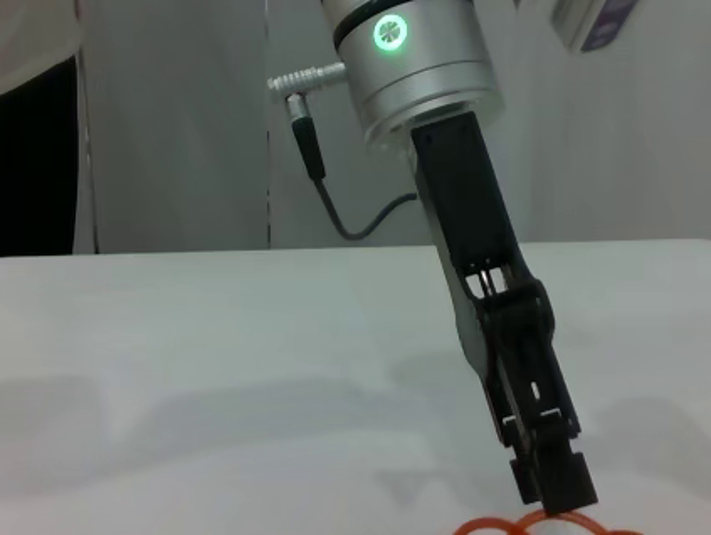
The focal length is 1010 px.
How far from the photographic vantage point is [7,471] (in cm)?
48.5

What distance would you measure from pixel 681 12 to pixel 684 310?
382 millimetres

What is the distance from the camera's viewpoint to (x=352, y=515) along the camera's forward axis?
1.529ft

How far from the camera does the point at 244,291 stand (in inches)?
27.73

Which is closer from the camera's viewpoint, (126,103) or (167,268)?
(167,268)

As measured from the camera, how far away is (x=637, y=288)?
29.49 inches

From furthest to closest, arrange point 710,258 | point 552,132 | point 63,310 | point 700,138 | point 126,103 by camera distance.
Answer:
point 126,103
point 552,132
point 700,138
point 710,258
point 63,310

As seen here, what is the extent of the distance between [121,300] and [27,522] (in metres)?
0.245

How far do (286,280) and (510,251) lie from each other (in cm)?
37.7

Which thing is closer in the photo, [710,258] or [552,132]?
[710,258]

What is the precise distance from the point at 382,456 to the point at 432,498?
0.135 ft

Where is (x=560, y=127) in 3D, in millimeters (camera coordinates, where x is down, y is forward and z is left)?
(-177, 1282, -259)

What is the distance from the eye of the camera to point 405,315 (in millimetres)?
680

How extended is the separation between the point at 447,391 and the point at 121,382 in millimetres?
184

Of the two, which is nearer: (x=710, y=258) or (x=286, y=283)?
(x=286, y=283)

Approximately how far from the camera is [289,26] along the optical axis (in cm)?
177.1

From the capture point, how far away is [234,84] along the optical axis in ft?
5.867

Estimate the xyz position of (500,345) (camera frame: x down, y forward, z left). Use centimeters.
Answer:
(2.8, 36.3, -5.2)

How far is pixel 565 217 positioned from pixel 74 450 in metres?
0.880

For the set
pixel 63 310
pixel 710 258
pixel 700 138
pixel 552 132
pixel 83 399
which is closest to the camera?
pixel 83 399

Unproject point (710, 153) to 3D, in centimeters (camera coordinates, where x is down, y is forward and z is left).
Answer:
(-10.3, 92.7, -32.2)

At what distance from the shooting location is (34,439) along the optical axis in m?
0.512

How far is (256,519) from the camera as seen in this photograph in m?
0.460
